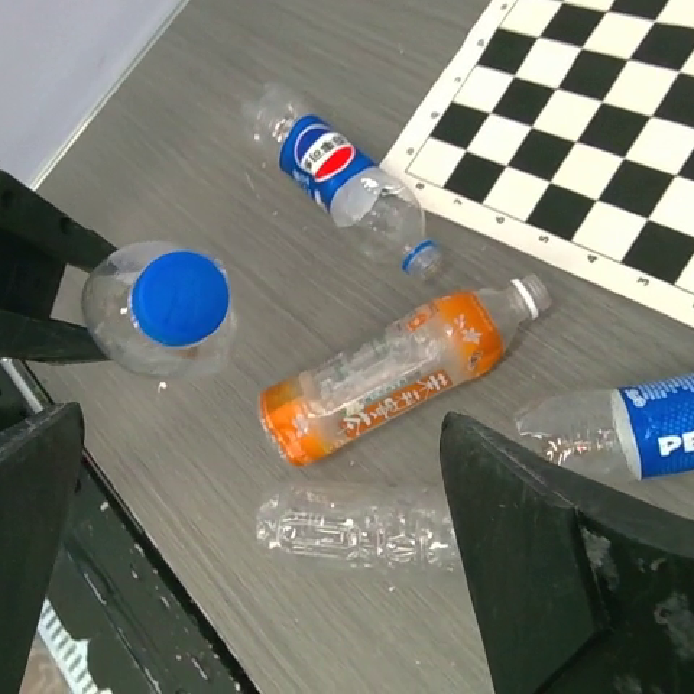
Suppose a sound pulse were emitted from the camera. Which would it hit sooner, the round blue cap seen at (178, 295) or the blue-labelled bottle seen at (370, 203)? The round blue cap
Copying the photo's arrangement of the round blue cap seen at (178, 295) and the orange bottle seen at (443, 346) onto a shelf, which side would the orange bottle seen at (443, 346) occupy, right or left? Right
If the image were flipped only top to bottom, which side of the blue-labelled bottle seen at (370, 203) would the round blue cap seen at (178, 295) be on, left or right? Left
